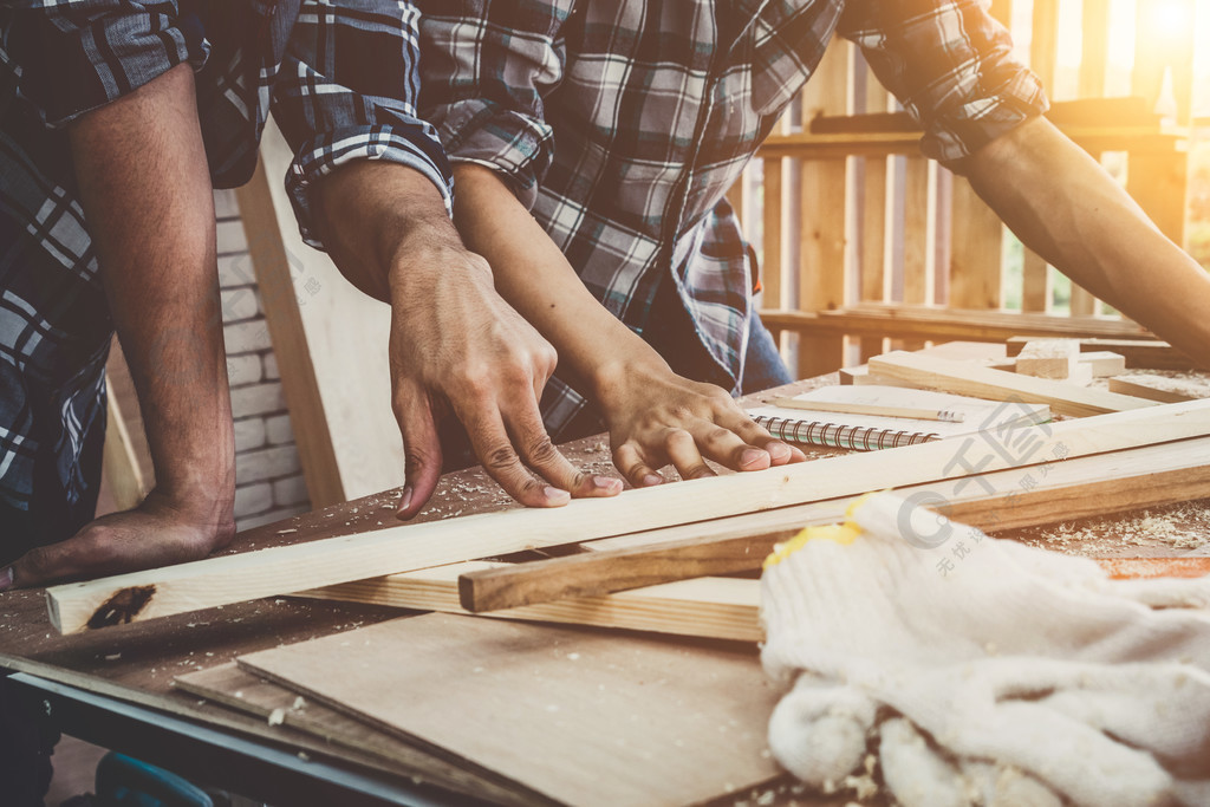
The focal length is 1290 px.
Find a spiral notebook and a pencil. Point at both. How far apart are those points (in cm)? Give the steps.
Spiral notebook: pixel (891, 425), depth ≈ 84.7 cm
Pencil: pixel (866, 410), depth ≈ 89.7 cm
Difference in the image plane ≈ 1.2 cm
Depth difference = 89.7 − 84.7 = 5.0 cm
Distance = √(difference in the image plane² + depth difference²) = √(1.2² + 5.0²) = 5.1 cm
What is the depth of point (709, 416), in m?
0.78
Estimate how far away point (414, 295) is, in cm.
69.5
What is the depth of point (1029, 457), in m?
0.73
